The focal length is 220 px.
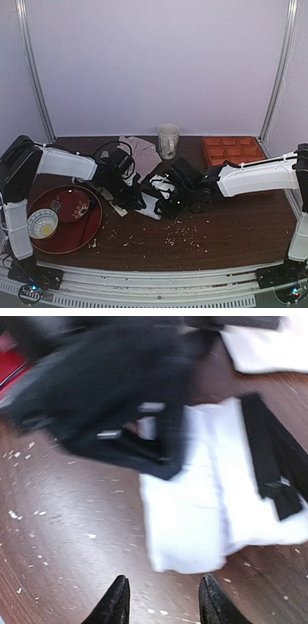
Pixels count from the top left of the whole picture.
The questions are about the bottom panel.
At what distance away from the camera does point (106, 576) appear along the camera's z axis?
15.5 cm

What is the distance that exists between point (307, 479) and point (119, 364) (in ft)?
0.440

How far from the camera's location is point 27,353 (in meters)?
0.064

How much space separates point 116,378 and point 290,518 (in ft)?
0.420

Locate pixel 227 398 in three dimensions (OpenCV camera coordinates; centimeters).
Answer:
(6.3, -6.1, 17.3)

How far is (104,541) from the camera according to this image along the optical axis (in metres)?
0.161

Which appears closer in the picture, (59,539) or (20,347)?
(20,347)

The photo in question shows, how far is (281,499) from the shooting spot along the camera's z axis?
0.121 meters

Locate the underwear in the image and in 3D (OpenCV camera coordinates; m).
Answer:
(209, 509), at (0.034, 0.024, 0.131)

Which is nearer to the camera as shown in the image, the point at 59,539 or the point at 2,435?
the point at 59,539

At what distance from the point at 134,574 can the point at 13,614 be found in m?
0.146

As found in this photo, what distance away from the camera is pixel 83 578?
0.157m

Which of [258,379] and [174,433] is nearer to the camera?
[174,433]

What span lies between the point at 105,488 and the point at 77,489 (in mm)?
25

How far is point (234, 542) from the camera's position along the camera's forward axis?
0.131 meters

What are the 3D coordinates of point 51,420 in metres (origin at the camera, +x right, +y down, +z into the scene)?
(-0.036, -0.017, 0.070)

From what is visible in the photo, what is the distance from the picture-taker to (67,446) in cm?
8.4

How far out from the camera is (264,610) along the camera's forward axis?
13.4 cm
